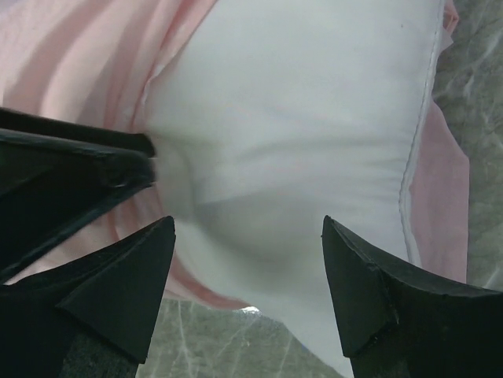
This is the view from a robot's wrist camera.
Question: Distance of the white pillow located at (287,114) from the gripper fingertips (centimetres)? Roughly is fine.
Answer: ~7 cm.

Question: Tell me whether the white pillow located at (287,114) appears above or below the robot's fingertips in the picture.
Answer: Above.

